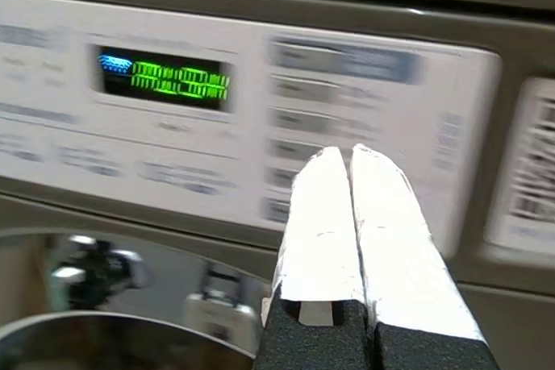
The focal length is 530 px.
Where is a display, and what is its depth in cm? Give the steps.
Pixel: (185, 81)
Edges: (158, 100), (164, 54)
Apparent size = √((164 - 158)² + (100 - 54)²) = 46 px
Real size ≈ 2.3 cm
Distance from the camera = focal length · real size / apparent size = 530 · 2.3 / 46 = 26.5 cm
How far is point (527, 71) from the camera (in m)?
0.22
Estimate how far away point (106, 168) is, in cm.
28.8
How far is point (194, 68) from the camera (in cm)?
25.0
